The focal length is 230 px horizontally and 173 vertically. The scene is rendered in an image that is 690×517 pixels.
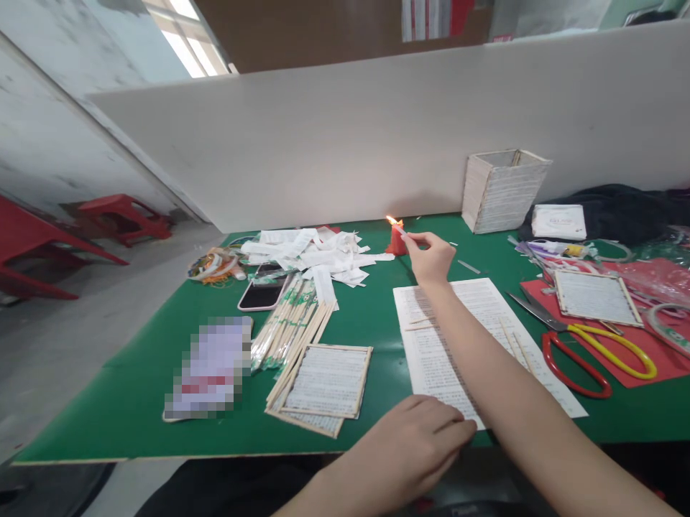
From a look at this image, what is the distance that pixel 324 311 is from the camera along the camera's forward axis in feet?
1.389

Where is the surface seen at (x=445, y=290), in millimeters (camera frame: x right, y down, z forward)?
(143, 61, 299)

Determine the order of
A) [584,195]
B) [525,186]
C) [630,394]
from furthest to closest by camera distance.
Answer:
[584,195], [525,186], [630,394]

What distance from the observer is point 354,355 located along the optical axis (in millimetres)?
337

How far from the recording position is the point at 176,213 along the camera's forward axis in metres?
2.737

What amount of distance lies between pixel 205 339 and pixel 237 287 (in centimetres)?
16.7

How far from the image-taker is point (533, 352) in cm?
27.2

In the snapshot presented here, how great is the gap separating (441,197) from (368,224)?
0.218 m

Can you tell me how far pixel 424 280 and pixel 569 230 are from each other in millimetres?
390

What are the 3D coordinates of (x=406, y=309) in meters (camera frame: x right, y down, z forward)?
(0.108, 0.117, 0.380)

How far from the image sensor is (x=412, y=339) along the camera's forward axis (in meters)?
0.333

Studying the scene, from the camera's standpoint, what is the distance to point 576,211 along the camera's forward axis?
0.408 m

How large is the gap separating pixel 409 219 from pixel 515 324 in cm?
43.3

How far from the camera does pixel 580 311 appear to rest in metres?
0.291

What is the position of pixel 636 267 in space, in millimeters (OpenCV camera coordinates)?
(536, 22, 321)

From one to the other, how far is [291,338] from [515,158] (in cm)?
66.4

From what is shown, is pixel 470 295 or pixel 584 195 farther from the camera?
pixel 584 195

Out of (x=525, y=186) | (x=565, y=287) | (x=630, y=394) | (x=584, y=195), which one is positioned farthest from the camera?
(x=584, y=195)

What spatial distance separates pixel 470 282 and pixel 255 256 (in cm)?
44.3

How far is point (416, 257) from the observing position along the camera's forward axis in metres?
0.332

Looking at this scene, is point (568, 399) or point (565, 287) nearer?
point (568, 399)

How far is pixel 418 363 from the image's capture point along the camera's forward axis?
0.304 m

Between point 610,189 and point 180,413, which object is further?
point 610,189
